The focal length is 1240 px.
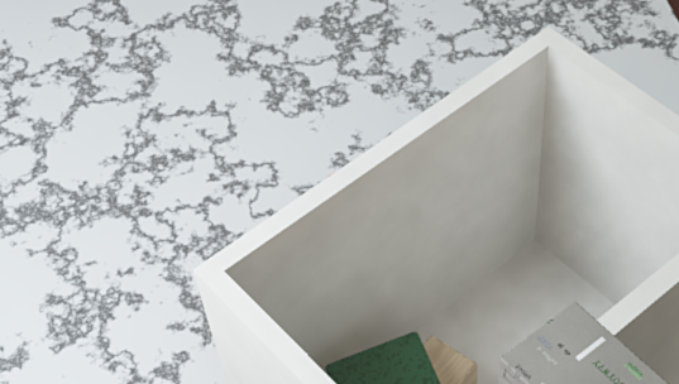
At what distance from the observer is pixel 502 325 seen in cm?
95.3

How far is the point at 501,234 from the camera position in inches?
37.65

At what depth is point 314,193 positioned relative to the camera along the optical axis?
77.0 cm

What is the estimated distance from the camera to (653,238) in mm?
862

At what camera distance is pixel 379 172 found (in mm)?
789

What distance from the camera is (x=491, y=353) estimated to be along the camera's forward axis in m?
0.94

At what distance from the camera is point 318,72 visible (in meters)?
1.15

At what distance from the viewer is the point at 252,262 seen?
75.3cm

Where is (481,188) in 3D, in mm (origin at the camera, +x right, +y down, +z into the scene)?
(102, -2, 891)

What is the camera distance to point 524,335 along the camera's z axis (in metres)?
0.95
